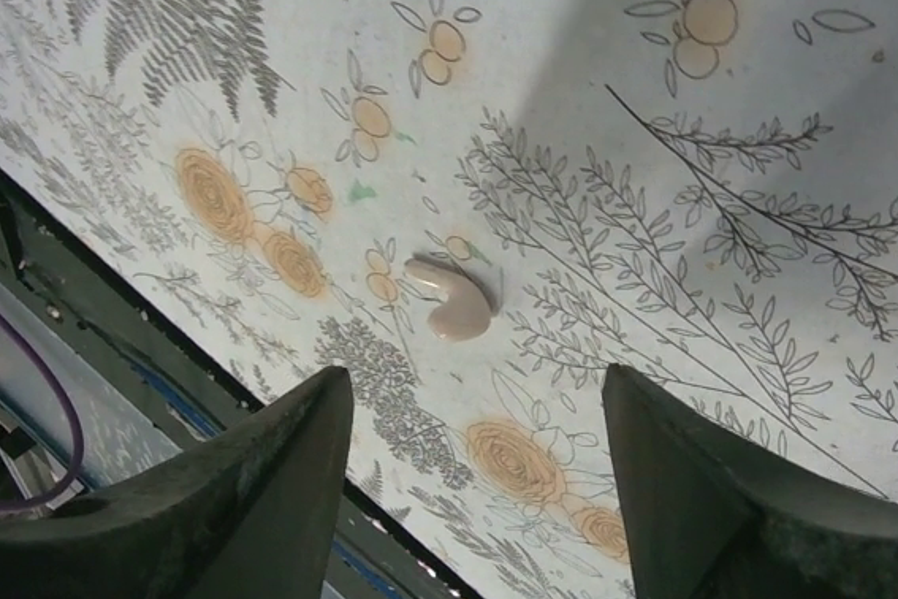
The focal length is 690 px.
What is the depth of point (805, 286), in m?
0.143
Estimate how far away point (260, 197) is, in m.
0.238
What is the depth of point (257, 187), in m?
0.235
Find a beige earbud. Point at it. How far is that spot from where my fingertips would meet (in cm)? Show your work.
Where the fingertips would meet: at (477, 379), depth: about 14.9 cm
Beige earbud: at (458, 319), depth: about 20.7 cm
Forward = object depth - fingertip depth = 20.7 - 14.9 = 5.8 cm
Right of the fingertips: about -0.6 cm
Down from the fingertips: about -1.1 cm
Total distance = sqrt(forward^2 + right^2 + down^2) = sqrt(5.8^2 + (-0.6)^2 + (-1.1)^2) = 5.9 cm
